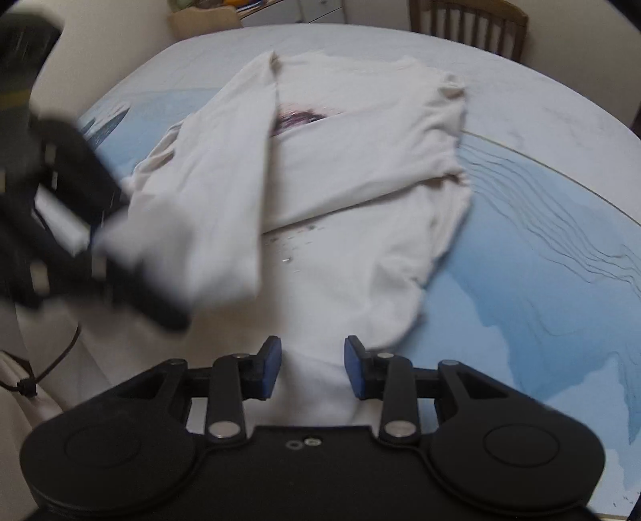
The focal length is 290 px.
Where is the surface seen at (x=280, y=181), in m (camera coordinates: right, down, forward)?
(-0.028, -0.085, 0.263)

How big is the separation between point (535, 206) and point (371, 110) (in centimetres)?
20.1

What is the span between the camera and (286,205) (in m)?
0.248

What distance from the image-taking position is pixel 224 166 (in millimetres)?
287

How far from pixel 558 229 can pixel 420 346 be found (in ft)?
0.559

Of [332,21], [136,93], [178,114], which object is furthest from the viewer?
[332,21]

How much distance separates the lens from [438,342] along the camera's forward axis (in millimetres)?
182

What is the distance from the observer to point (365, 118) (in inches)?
11.41

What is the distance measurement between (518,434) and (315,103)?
36.5 centimetres

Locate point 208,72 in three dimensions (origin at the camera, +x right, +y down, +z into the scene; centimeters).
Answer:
(-19.3, -38.1, 44.8)

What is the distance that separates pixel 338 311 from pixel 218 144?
246 millimetres

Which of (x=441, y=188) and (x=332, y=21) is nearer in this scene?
(x=441, y=188)

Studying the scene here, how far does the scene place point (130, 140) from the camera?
0.391m

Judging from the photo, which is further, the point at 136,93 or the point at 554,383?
the point at 136,93

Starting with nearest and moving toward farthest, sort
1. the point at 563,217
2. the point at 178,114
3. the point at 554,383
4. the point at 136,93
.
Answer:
the point at 554,383, the point at 563,217, the point at 178,114, the point at 136,93

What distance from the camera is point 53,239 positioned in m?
0.083

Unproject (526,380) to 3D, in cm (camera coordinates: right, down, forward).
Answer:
(14.7, 7.2, 15.8)

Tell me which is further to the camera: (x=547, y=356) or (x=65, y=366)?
(x=65, y=366)

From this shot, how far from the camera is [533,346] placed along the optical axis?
0.165 metres

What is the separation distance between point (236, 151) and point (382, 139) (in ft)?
0.496

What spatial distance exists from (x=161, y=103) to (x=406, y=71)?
41.4 cm

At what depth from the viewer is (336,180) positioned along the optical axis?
0.823 ft

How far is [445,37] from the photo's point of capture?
779 mm
